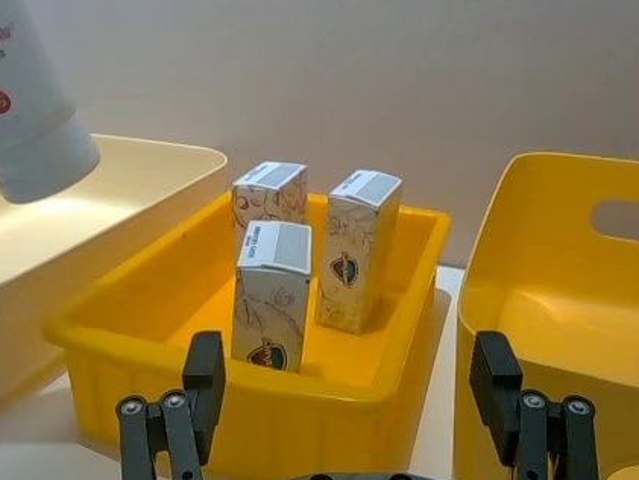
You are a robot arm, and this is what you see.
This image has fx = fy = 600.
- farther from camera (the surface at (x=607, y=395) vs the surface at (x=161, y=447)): The surface at (x=607, y=395)
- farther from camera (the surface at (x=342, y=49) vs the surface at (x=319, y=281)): The surface at (x=342, y=49)
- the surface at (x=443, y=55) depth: 19 in
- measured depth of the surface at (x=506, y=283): 19 in
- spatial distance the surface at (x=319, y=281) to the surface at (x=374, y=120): 7 in
